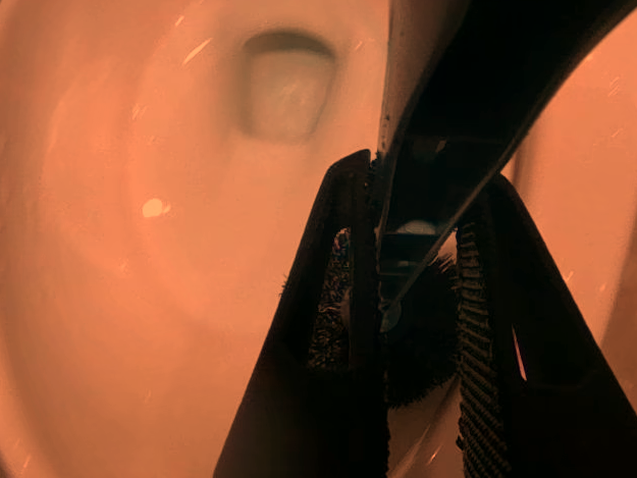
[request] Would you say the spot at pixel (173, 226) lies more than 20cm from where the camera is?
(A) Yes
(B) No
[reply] (A)
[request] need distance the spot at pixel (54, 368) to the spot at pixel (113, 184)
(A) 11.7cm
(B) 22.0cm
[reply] (A)
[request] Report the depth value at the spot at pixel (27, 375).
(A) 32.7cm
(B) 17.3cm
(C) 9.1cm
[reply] (A)
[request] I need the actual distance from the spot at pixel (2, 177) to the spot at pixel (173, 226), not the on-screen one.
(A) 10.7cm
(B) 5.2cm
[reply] (A)
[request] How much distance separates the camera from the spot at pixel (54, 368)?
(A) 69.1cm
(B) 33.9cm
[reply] (B)
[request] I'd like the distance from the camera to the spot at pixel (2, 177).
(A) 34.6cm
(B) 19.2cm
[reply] (A)
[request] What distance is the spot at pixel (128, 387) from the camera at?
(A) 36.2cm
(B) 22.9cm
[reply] (A)
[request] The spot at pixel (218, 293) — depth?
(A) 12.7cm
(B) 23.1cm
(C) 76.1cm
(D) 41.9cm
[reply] (D)
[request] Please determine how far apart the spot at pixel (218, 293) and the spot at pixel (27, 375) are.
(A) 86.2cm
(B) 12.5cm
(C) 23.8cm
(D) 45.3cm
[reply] (B)
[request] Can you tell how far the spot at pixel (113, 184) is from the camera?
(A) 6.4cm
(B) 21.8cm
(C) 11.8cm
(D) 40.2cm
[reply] (D)
